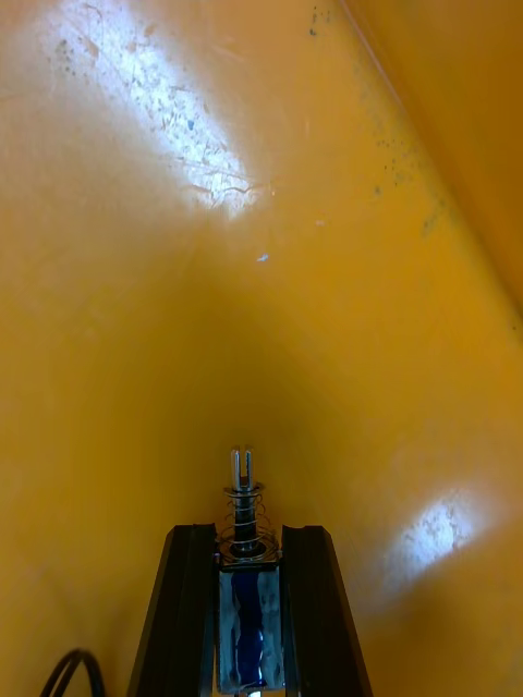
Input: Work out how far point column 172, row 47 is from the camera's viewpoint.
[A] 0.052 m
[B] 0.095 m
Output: B
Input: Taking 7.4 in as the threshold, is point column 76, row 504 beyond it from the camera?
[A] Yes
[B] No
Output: B
